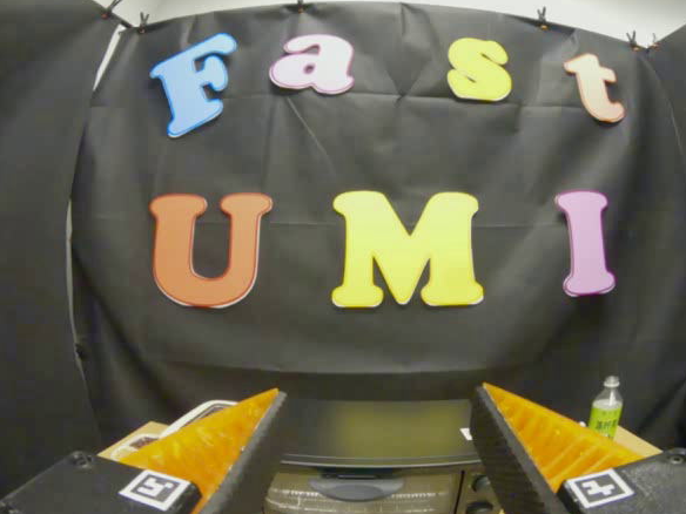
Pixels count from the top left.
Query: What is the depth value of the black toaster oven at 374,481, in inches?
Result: 14.7 inches
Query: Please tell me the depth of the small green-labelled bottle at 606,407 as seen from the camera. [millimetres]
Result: 521 millimetres
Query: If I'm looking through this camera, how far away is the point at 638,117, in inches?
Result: 34.2 inches
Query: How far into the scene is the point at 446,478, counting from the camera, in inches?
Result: 14.6 inches
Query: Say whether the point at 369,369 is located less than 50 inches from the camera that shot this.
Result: yep
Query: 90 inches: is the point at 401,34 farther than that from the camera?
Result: nope
